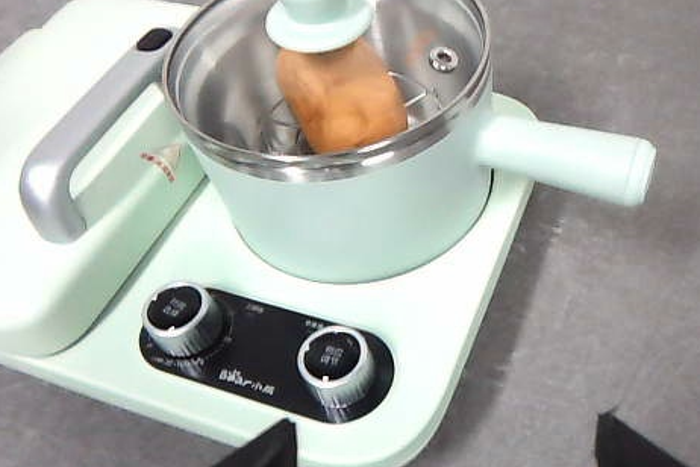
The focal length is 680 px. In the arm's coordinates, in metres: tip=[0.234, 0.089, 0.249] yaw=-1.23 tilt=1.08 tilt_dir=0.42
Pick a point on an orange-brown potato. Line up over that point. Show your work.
Orange-brown potato: pixel (343, 96)
Spot straight below the gripper: below the image
Gap right in the image ≈ -0.060 m
Gap up in the image ≈ 0.220 m
Image right, in the arm's axes = (cos(yaw), sin(yaw)) = (cos(-1.23), sin(-1.23)) = (0.334, -0.942)
Image up, in the arm's axes = (-sin(yaw), cos(yaw)) = (0.942, 0.334)
Move = gap right × image right + gap up × image up = -0.060 × (0.334, -0.942) + 0.220 × (0.942, 0.334) = (0.187, 0.130) m
Target = tip + move = (0.234, 0.089) + (0.187, 0.130) = (0.421, 0.219) m
Distance to move = √(0.187² + 0.130²) = 0.228 m
Already lined up (within 0.02 m)? 0.228 ≥ 0.02, so no
